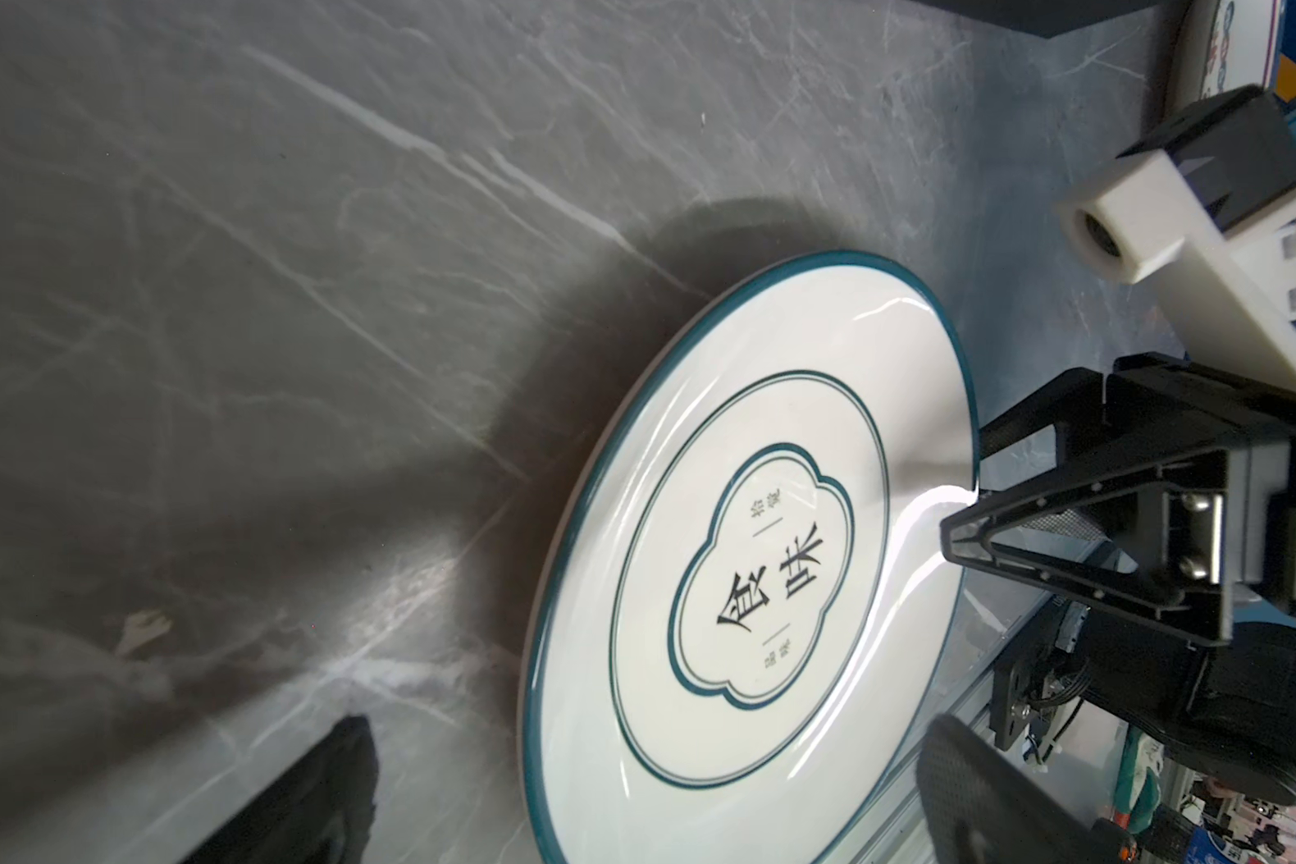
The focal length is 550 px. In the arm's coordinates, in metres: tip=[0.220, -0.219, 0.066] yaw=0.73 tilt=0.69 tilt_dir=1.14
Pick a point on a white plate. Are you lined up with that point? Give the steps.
White plate: at (744, 598)
Where the gripper would land, going straight down: (540, 630)
Gap right in the image ≈ 0.070 m
Gap up in the image ≈ -0.015 m (measured parallel to the ground, though from here the point appears above the landing spot)
Image right, in the arm's axes = (cos(yaw), sin(yaw)) = (cos(0.73), sin(0.73)) = (0.745, 0.667)
Image up, in the arm's axes = (-sin(yaw), cos(yaw)) = (-0.667, 0.745)
Move = gap right × image right + gap up × image up = 0.070 × (0.745, 0.667) + (-0.015) × (-0.667, 0.745) = (0.062, 0.036) m
New position = tip + move = (0.220, -0.219) + (0.062, 0.036) = (0.282, -0.183) m
Distance to move = √(0.062² + 0.036²) = 0.072 m
Lined up (within 0.02 m)? 0.072 ≥ 0.02, so no
